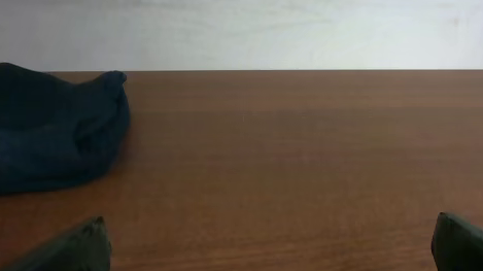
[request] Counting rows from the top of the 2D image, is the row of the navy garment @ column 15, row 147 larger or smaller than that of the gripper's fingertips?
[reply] smaller
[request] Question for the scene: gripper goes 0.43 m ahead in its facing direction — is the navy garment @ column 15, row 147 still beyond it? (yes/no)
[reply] no
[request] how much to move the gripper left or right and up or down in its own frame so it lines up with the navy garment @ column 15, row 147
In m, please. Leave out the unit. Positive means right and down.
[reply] [-0.236, 0.089]
